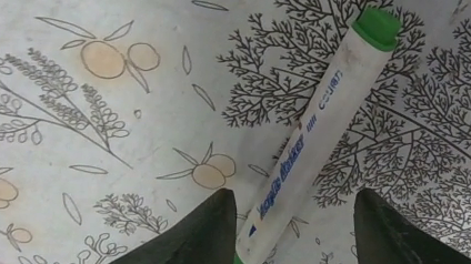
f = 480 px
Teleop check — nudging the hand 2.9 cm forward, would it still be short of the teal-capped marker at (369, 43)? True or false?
false
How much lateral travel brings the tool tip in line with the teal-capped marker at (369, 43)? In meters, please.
About 0.019 m right.
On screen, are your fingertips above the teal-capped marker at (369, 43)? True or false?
False.
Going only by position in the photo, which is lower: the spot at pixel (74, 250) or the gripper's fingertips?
The spot at pixel (74, 250) is lower in the photo.
